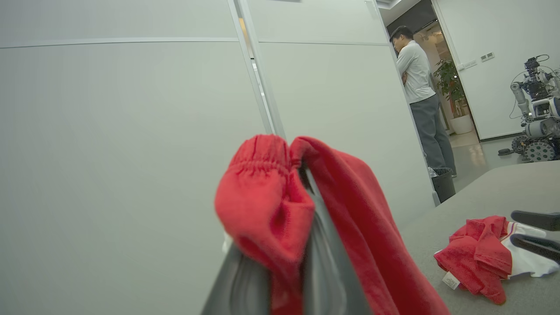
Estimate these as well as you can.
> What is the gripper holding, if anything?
It is holding a piece of red fabric with a gathered edge.
> Is the point at column 110, row 281 in excess of 100 cm from the lens?
no
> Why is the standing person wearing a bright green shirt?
The shirt isn't green; it's white or light grey.
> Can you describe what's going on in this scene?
A gripper holds up a piece of red cloth in front of a pale partition wall. To the right, a red and white cloth item lies on a light surface with dark gripper fingers beside it. In the background, a person stands near the partition, with a plant and a wheeled robotic machine beyond.
> Which of the two, the point at column 307, row 261 or the person located at column 420, row 87, is further from the camera?
person located at column 420, row 87
> depth of the spot located at column 262, row 153
(Unit: centimetres) Digits only.
8.0
